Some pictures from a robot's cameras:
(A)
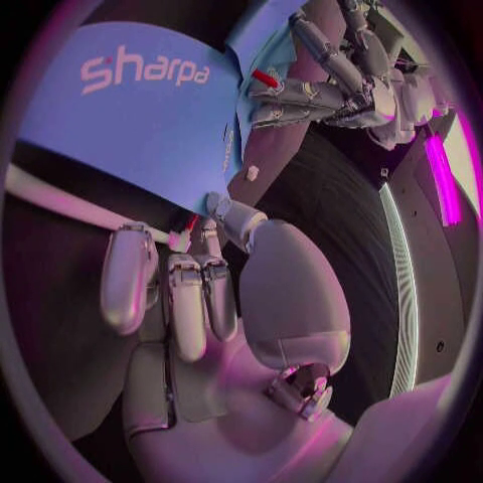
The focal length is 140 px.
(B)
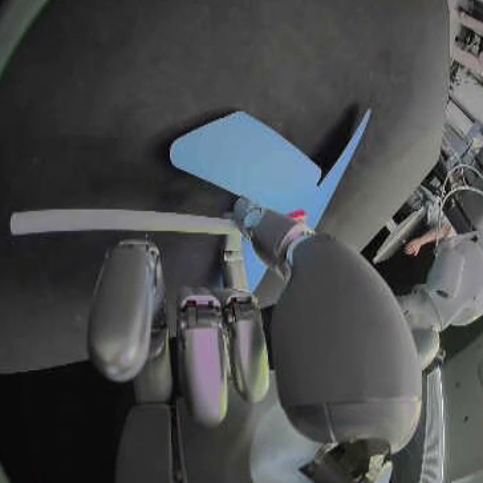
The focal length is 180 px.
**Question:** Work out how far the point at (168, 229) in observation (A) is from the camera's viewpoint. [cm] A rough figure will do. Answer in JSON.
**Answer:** {"estimate_cm": 13}

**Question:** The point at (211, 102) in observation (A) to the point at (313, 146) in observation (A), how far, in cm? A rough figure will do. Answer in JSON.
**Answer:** {"estimate_cm": 202}

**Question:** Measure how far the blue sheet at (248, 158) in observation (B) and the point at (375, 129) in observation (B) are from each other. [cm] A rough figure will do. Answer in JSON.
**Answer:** {"estimate_cm": 19}

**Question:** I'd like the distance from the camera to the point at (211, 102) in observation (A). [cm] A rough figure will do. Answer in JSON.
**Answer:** {"estimate_cm": 8}

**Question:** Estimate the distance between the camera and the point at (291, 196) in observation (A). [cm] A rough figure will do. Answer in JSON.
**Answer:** {"estimate_cm": 104}

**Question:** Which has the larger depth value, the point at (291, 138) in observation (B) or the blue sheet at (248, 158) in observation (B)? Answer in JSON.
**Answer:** {"estimate": "point at (291, 138) in observation (B)"}

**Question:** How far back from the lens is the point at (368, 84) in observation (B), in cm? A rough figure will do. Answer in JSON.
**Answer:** {"estimate_cm": 14}

